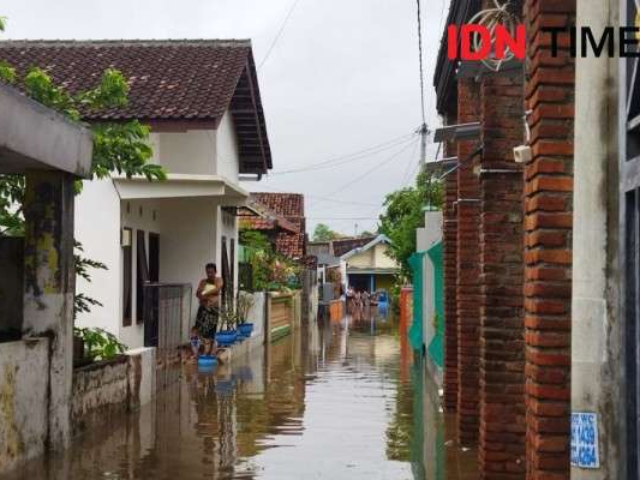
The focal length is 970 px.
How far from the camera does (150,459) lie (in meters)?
9.29

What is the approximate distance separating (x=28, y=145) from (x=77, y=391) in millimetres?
2925

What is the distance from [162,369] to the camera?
47.6 ft

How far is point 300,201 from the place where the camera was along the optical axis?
43.3 metres

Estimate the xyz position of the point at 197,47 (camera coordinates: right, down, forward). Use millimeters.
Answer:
(-2730, -4297, 21710)

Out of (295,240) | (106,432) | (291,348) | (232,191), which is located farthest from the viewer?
(295,240)

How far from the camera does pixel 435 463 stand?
30.0 feet

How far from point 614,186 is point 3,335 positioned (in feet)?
21.9

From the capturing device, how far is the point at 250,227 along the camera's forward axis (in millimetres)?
28517

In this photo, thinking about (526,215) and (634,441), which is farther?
(526,215)

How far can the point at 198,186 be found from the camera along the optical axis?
56.5 ft

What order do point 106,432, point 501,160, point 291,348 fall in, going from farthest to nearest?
point 291,348
point 106,432
point 501,160

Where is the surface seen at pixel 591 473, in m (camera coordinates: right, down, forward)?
(1.18, 1.02, 4.23)

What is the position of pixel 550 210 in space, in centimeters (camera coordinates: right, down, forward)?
(118, -15, 496)

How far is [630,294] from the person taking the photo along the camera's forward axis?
4068 millimetres

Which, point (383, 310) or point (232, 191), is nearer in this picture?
point (232, 191)

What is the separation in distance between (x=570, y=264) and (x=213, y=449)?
5.72m

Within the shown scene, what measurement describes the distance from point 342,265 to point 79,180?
54.6 metres

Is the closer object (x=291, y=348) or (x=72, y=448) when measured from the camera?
(x=72, y=448)

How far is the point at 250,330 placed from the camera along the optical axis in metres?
21.4

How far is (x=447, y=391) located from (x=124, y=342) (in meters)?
7.06

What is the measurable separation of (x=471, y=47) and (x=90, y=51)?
16.2 m

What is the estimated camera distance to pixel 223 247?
21862 millimetres
